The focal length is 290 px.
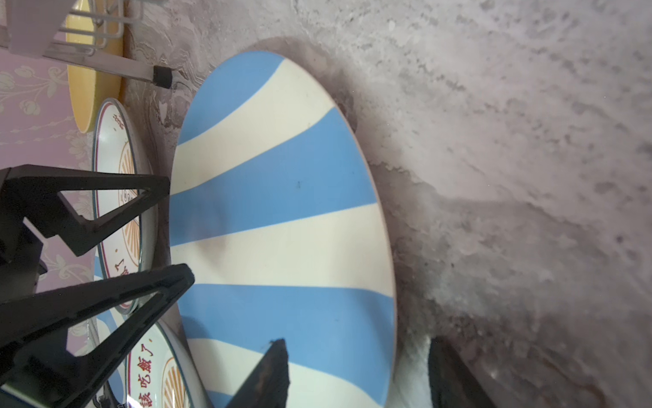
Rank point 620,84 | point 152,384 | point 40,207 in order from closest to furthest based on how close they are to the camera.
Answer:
1. point 620,84
2. point 40,207
3. point 152,384

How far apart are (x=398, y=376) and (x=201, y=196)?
0.528 feet

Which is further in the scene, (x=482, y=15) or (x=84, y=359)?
(x=84, y=359)

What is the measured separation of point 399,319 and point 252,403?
57mm

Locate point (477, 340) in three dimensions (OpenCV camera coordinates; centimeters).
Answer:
(4.7, 3.9, 8.6)

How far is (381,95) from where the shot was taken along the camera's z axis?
0.104 metres

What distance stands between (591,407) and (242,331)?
0.527 ft

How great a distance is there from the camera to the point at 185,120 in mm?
205

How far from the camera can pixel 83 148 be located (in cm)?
60.5

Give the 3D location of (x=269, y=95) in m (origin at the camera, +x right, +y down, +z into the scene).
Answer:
(-0.026, -0.049, 0.140)

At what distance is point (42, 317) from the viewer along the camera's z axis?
0.133 meters

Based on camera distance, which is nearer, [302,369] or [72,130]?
[302,369]

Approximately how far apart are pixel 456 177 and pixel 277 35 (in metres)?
0.114

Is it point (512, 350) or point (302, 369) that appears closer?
point (512, 350)

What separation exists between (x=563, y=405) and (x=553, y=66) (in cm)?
8.2

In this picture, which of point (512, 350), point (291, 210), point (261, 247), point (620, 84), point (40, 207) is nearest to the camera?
point (620, 84)

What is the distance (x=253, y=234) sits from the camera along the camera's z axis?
164 millimetres

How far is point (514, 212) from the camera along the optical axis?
0.247 feet

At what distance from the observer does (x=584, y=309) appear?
6.6cm

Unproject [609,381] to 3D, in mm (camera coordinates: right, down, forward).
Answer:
(68, 40, 64)

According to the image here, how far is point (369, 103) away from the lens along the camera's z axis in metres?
0.108

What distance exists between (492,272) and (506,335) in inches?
0.67

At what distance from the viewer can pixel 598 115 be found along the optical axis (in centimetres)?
6.1
